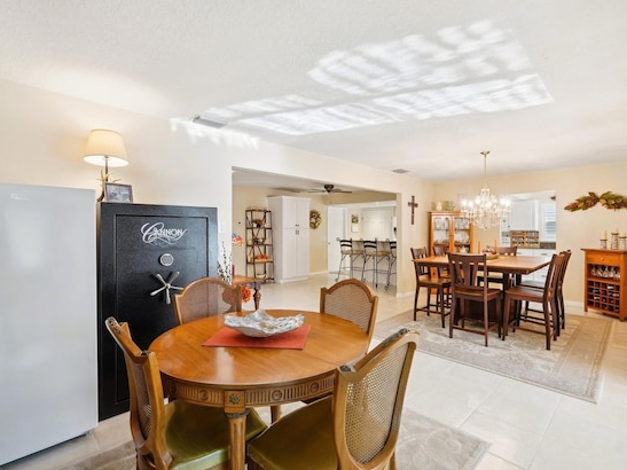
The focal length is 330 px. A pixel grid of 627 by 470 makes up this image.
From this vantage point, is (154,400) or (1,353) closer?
(154,400)

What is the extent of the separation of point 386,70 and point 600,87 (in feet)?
5.42

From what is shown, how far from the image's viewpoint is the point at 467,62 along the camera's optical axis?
2.07 m

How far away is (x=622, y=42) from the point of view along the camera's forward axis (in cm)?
184

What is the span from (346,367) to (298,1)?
1599 mm

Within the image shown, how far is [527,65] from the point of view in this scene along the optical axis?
211 cm

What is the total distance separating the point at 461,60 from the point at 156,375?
2.35m

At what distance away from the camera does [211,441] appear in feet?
4.32

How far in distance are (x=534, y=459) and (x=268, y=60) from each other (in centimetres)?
285

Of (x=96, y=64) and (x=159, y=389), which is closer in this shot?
(x=159, y=389)

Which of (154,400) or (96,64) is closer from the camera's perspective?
(154,400)

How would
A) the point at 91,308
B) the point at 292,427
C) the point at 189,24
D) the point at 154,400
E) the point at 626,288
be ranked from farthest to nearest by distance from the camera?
the point at 626,288 → the point at 91,308 → the point at 189,24 → the point at 292,427 → the point at 154,400

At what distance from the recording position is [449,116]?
3.01 metres

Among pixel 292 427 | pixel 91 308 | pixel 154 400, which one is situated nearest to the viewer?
pixel 154 400

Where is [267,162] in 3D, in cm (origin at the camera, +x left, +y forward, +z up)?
(53, 379, 85)

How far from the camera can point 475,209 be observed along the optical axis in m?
4.82

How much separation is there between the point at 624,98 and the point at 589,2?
1.57 meters

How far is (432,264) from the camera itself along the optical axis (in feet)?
14.3

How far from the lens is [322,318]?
2012mm

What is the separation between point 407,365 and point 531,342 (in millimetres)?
3347

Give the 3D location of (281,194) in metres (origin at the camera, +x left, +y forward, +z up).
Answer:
(0.84, 8.56, 1.07)

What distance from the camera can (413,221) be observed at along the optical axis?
6.40 meters

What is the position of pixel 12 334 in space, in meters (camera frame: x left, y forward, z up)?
(1.65, 1.79, -0.54)
